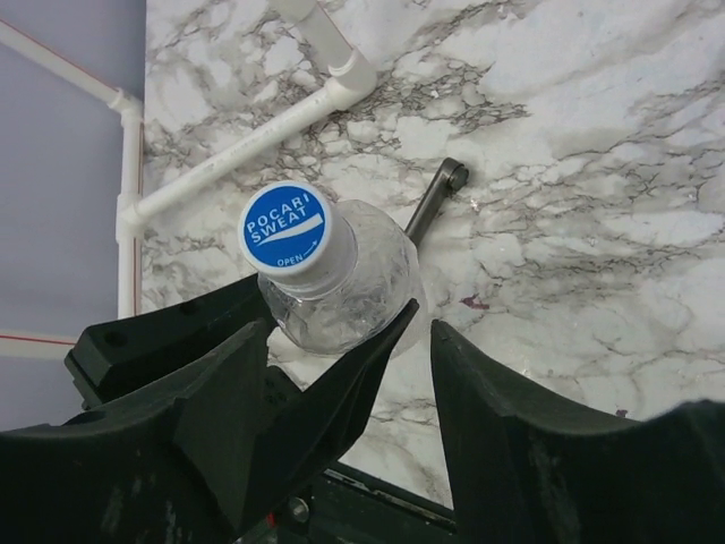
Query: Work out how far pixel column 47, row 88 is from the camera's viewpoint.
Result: 57.8 centimetres
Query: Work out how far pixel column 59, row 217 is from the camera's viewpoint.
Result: 60.4 centimetres
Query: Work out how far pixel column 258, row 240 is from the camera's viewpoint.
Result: 12.7 centimetres
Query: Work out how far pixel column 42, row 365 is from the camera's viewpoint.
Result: 60.1 centimetres
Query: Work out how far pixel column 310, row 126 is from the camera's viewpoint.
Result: 49.3 centimetres
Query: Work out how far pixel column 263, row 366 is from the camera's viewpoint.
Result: 14.0 centimetres
